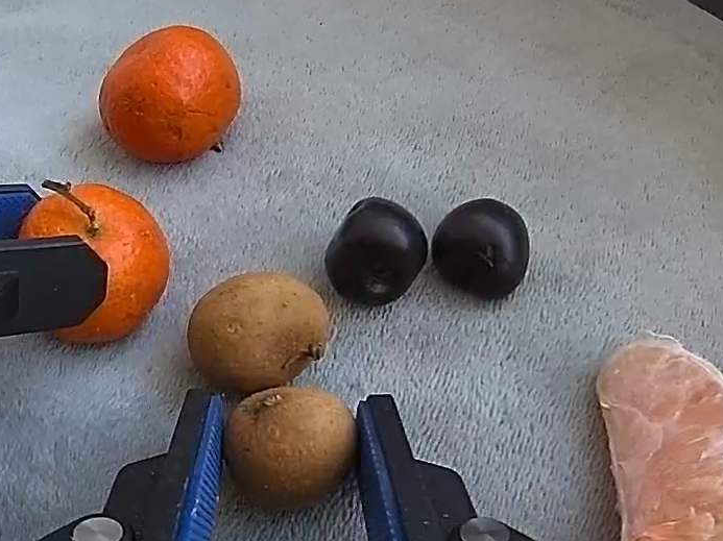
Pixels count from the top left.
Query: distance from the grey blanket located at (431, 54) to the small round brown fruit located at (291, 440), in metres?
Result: 0.139 metres
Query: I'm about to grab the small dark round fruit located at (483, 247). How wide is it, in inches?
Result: 0.9 inches
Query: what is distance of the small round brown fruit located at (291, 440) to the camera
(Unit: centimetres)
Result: 10.9 centimetres
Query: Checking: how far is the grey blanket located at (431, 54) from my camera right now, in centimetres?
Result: 19.8 centimetres
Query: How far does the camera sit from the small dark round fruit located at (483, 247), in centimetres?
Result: 14.0 centimetres
